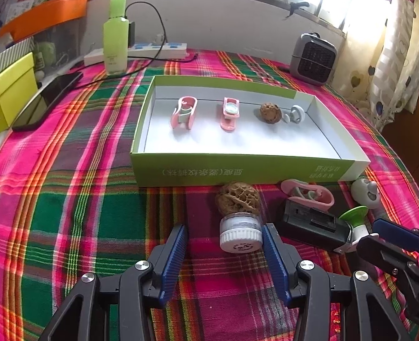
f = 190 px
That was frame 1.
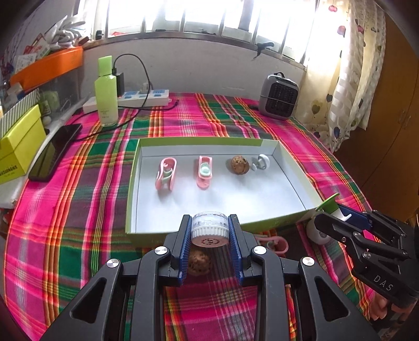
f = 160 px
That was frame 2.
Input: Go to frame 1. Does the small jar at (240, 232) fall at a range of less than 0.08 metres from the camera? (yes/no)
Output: No
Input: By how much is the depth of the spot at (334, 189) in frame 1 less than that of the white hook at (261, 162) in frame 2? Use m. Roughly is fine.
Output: 0.08 metres
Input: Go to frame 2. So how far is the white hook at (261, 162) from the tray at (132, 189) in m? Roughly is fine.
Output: 0.19 metres
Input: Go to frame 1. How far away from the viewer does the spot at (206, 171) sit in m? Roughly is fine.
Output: 0.14 metres
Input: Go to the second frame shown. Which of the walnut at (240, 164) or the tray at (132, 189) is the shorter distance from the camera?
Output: The tray
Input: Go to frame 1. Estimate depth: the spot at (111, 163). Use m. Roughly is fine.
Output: 0.16 metres
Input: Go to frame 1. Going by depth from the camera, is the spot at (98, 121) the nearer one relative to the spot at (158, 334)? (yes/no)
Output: No
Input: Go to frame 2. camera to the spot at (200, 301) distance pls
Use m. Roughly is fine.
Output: 0.12 metres
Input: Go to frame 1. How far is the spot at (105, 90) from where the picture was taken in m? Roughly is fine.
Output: 0.25 metres
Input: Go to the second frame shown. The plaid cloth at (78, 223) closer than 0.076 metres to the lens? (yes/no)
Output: No
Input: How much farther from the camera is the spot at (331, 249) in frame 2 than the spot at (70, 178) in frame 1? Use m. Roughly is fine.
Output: 0.03 metres
